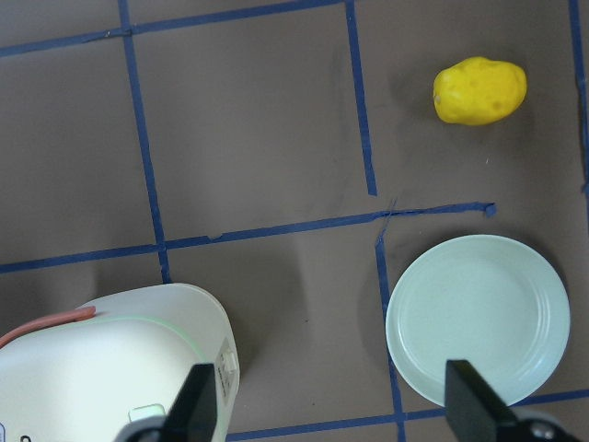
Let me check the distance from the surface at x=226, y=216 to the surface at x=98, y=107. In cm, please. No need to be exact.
18 cm
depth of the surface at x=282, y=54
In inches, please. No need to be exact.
18 in
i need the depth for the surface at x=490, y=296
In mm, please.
473 mm
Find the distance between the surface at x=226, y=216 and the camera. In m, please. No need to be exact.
0.48 m
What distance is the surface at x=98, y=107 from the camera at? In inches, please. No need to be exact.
18 in
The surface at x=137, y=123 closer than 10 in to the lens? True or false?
False
